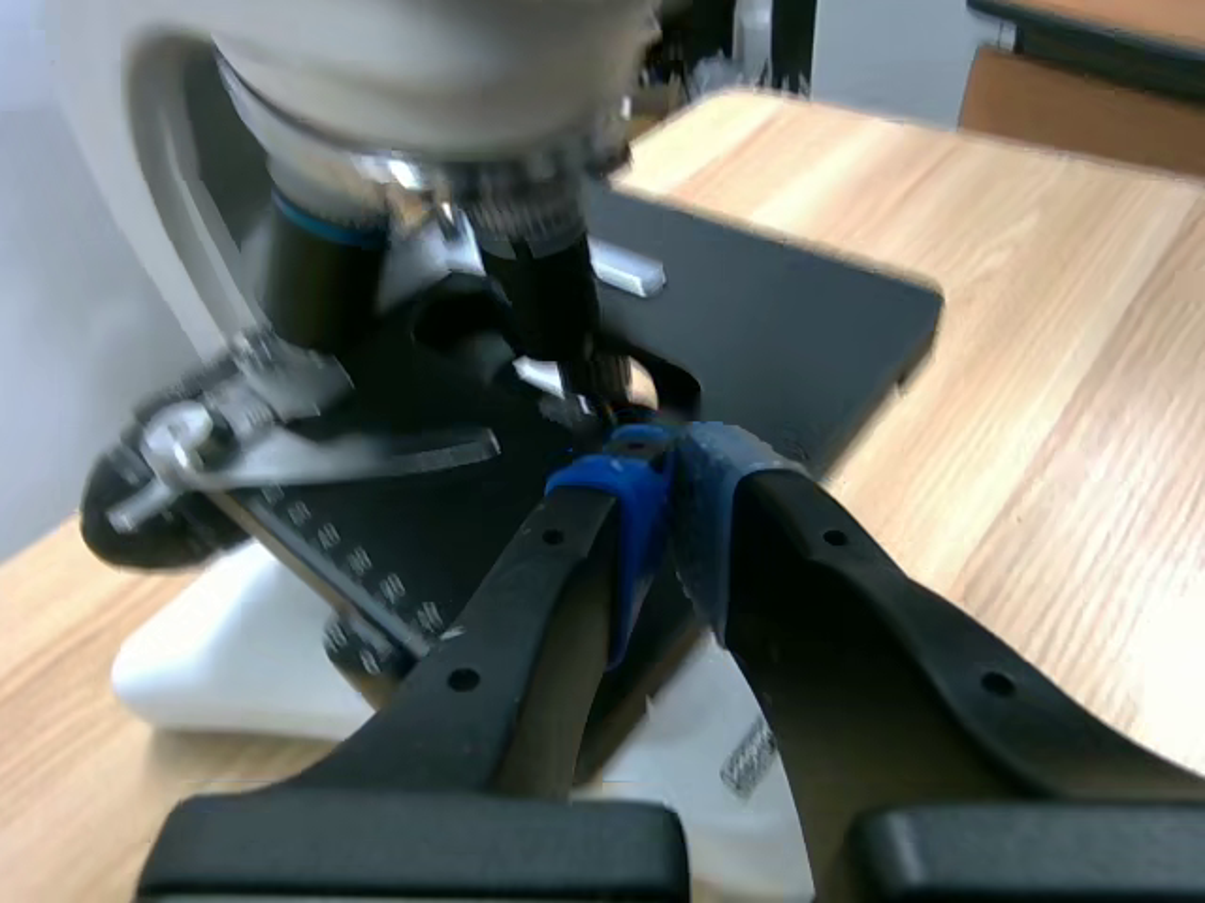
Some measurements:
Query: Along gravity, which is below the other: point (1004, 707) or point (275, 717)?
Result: Point (275, 717)
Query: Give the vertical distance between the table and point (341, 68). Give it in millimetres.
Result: 263 millimeters
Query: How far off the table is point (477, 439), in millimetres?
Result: 187 millimeters
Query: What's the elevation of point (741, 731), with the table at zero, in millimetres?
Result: 59 millimeters
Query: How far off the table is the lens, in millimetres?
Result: 293 millimeters
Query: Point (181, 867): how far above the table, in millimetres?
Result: 248 millimeters
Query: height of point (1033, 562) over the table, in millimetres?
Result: 0 millimeters
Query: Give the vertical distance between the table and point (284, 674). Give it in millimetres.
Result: 52 millimeters
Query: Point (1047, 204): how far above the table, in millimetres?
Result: 0 millimeters
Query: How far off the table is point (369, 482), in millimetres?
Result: 185 millimeters
